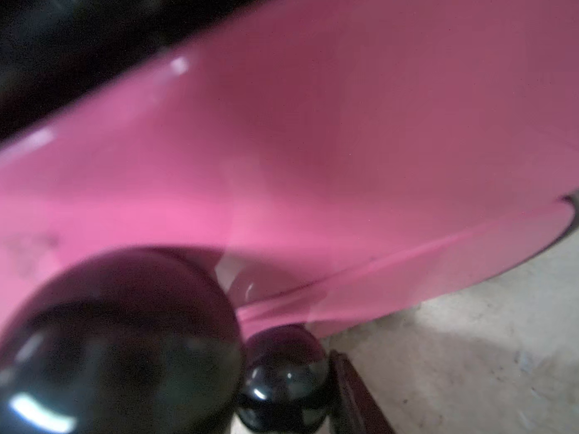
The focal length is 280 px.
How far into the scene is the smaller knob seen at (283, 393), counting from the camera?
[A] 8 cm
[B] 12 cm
[A]
